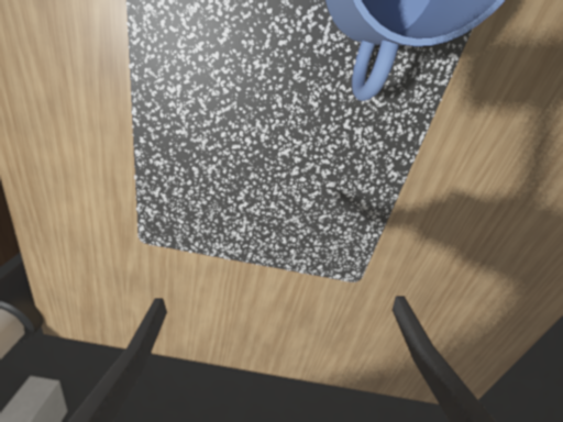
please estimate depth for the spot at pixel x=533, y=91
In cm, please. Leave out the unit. 26.4
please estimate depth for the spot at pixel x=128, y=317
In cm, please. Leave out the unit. 43.5
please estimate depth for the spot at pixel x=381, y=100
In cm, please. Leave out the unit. 27.2
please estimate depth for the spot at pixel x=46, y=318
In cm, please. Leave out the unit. 44.5
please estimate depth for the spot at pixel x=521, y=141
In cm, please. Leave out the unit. 28.5
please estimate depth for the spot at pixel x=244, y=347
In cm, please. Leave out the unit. 45.7
